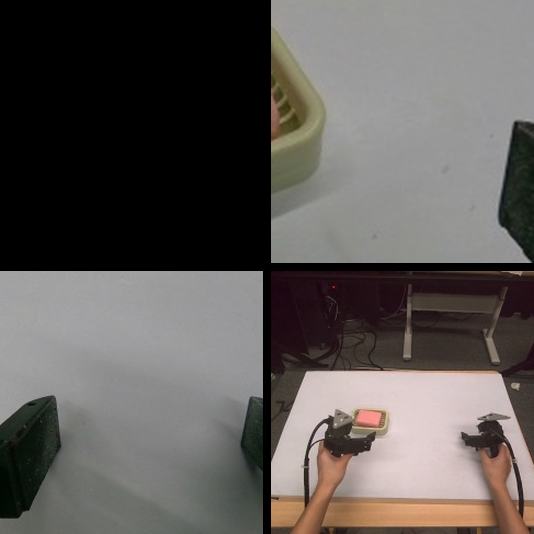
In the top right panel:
[request] From this vantage point, how far off is point <340, 144>? Give it in millimetres.
[reply] Looks like 244 millimetres.
[request] Estimate the camera's range to point <302, 45>. Give it in millimetres.
[reply] It's about 278 millimetres away.
[request] I need to know: is point <336, 41> over 200 millimetres from the camera?
[reply] yep
[request] How far back from the lens is point <329, 36>? Give it in millimetres.
[reply] It's roughly 289 millimetres from the lens.
[request] Find the real distance, not the image one, between point <329, 36> and point <336, 41>. Give it in millimetres.
[reply] Somewhere around 5 millimetres.
[request] Please report the distance between the lens and point <389, 164>. Give it in millimetres.
[reply] 246 millimetres, roughly.
[request] Depth to point <506, 67>, please. Give it in millimetres.
[reply] 311 millimetres from the camera.
[request] What distance separates point <365, 96> from the camera? Give it in millimetres.
[reply] I'd say 268 millimetres.
